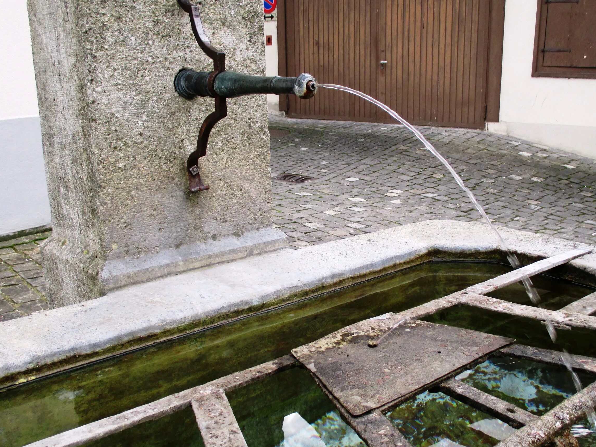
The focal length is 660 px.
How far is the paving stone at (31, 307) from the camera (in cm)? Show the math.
Edge pixels: (18, 310), (46, 301)
Physical size ≈ 17.7 cm
Size in pixels = √((46 − 18)² + (310 − 301)²) = 29 px
Depth = focal length × physical size ÷ size in pixels = 660 × 17.7 ÷ 29 = 402.8 cm
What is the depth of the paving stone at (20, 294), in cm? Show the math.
Edge pixels: (1, 289), (40, 297)
Physical size ≈ 25.3 cm
Size in pixels = √((40 − 1)² + (297 − 289)²) = 40 px
Depth = focal length × physical size ÷ size in pixels = 660 × 25.3 ÷ 40 = 417.4 cm
